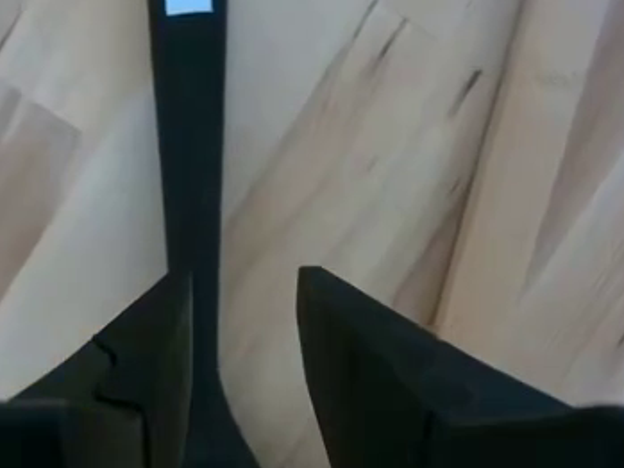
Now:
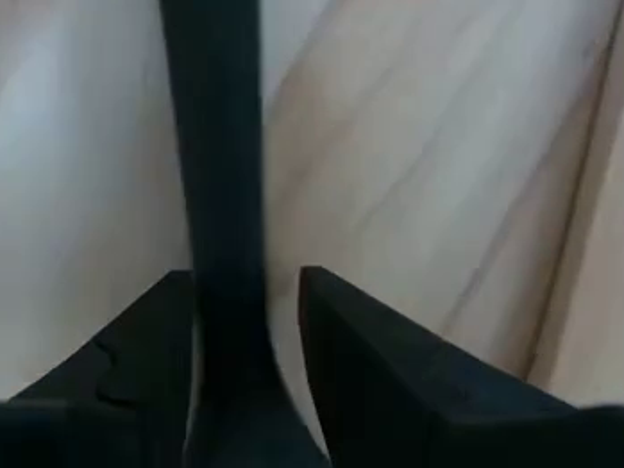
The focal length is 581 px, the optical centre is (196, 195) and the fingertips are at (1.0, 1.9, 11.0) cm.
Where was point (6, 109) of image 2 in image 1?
[65, 210]
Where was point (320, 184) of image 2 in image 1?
[264, 267]
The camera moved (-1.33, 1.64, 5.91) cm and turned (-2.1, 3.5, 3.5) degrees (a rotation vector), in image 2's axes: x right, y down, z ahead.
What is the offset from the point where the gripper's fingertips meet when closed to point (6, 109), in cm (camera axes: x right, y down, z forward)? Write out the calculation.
Match in image 1: (65, 210)
Lens distortion: small
With the camera's turn undone = (65, 210) rotated by (2.1, -3.5, -3.5) degrees = (28, 198)
Parallax in y = 198 − 109 = 89 px
Pixels from centre = 198 − 195 = 3 px
Depth = (focal length × move down − pixels from centre × move ahead) ÷ parallax = (581 × 1.64 − 3 × 5.91) ÷ 89 = (952.84 − 17.73) ÷ 89 = 935.11 ÷ 89 = 10.5 cm
Right of the camera = (x − centre x) × depth ÷ focal length = (6 − 196) × 10.5 ÷ 581 = -3.4 cm
Down from the camera = (y − centre y) × depth ÷ focal length = (109 − 195) × 10.5 ÷ 581 = -1.6 cm
From the fingertips = (right, down, depth) − fingertips = (-3.4, -1.6, 10.5) − (1.0, 1.9, 11.0) = (-4.4, -3.5, -0.5) cm
Is that point where the fingertips would close? no
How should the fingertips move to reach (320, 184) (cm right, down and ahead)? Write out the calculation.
Match in image 1: (264, 267)
Lens distortion: small
With the camera's turn undone = (264, 267) rotated by (2.1, -3.5, -3.5) degrees = (232, 242)
Parallax in x = 232 − 320 = -88 px
Pixels from centre = 232 − 196 = 36 px
Depth = (focal length × move right − pixels from centre × move ahead) ÷ parallax = (581 × (-1.33) − 36 × 5.91) ÷ (-88) = (-772.73 − 212.76) ÷ (-88) = -985.49 ÷ (-88) = 11.2 cm
Right of the camera = (x − centre x) × depth ÷ focal length = (320 − 196) × 11.2 ÷ 581 = 2.4 cm
Down from the camera = (y − centre y) × depth ÷ focal length = (184 − 195) × 11.2 ÷ 581 = -0.2 cm
From the fingertips = (right, down, depth) − fingertips = (2.4, -0.2, 11.2) − (1.0, 1.9, 11.0) = (1.4, -2.1, 0.2) cm
Is that point where the fingertips would close? no
